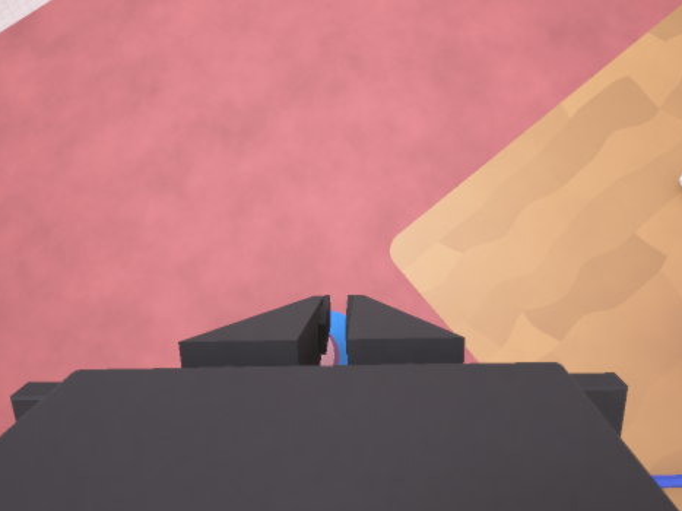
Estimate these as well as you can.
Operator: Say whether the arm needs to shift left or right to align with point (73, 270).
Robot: left
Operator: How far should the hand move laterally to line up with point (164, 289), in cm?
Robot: left: 15
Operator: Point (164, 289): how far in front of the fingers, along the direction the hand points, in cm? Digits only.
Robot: 22
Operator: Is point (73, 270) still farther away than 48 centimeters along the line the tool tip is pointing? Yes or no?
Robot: No
